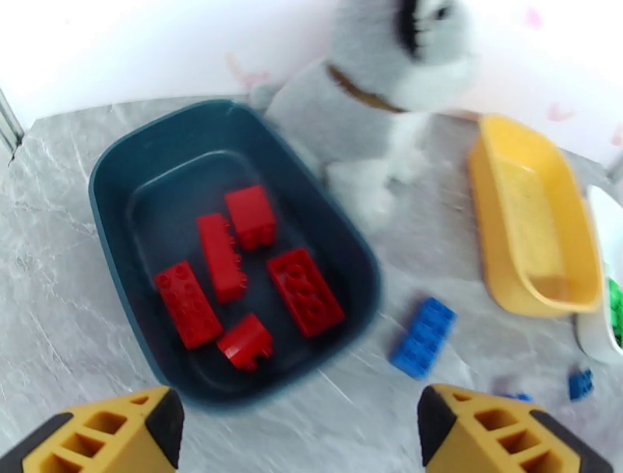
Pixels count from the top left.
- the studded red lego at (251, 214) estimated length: 49 millimetres
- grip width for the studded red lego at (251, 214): 33 millimetres
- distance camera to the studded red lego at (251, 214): 260 millimetres
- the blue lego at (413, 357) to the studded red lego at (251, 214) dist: 171 millimetres
